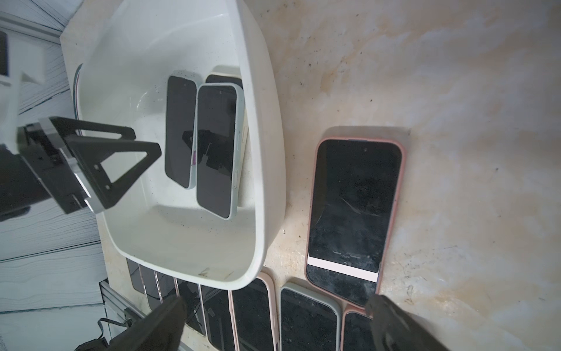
Of the two, the surface at column 305, row 72 and the surface at column 440, row 132, the farther is the surface at column 305, row 72.
Of the two, the surface at column 207, row 34 and the surface at column 99, row 199, the farther is the surface at column 207, row 34.
Of the two, the surface at column 316, row 53 and the surface at column 111, row 74, the farther is the surface at column 111, row 74.
